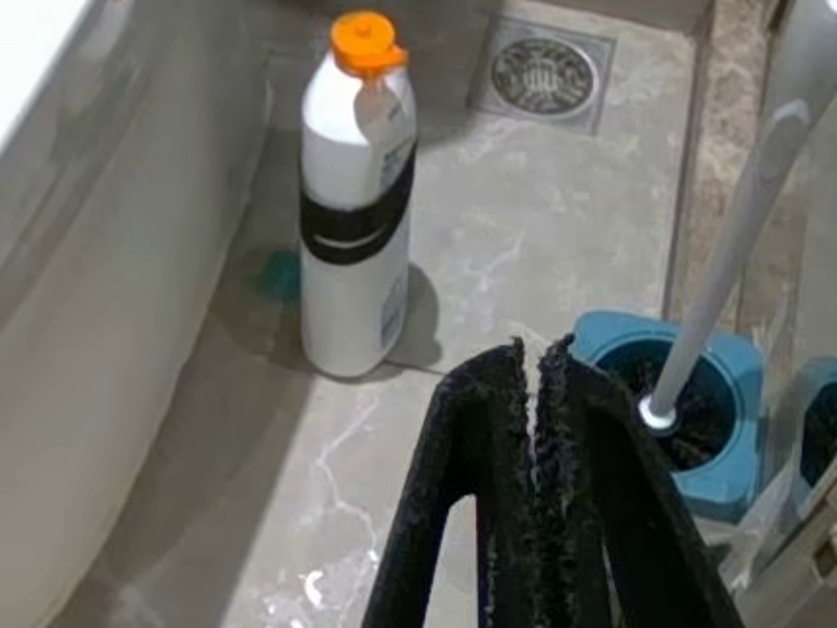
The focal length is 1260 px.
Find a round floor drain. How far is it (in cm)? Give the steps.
Pixel: (545, 69)
Opposite edges: (490, 77), (594, 77)
Span in pixels = 594 − 490 = 104 px
Physical span ≈ 7.7 cm
Distance from the camera = focal length × physical span / span in pixels = 1260 × 7.7 / 104 = 93.3 cm
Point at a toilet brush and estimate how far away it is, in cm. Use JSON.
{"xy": [691, 371], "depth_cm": 58.0}
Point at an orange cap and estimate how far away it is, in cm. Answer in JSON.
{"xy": [363, 30], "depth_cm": 58.2}
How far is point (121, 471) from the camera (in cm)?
72.5
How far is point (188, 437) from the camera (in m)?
0.763
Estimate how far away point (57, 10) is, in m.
0.416
